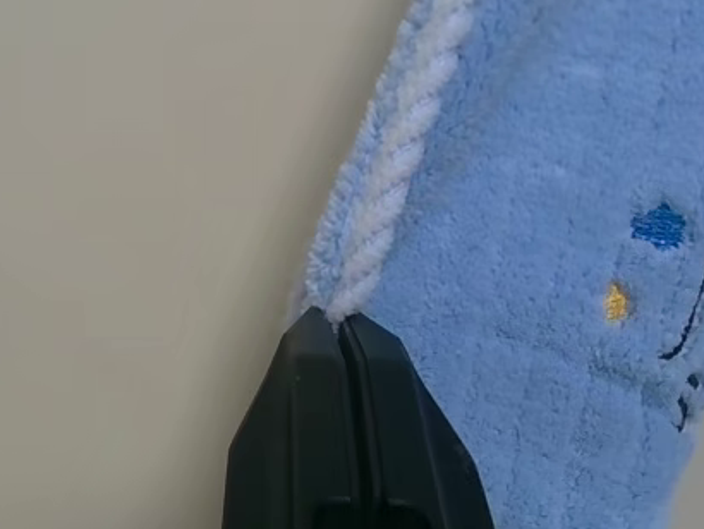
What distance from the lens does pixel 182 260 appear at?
0.512ft

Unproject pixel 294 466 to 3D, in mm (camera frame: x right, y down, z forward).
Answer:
(-7, 25, 82)

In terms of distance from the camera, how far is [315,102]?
0.506 ft

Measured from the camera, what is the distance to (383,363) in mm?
103

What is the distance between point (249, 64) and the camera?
0.508ft

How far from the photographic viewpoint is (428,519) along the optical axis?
0.260 feet

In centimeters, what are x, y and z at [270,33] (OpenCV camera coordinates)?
(-1.9, -5.2, 15.5)

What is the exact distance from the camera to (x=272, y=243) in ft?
0.51

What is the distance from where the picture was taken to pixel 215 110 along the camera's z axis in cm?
15.6

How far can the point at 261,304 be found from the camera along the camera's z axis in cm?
15.5

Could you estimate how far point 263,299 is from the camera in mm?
155

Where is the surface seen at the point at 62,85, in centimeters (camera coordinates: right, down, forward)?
(-6.9, -4.3, 15.8)
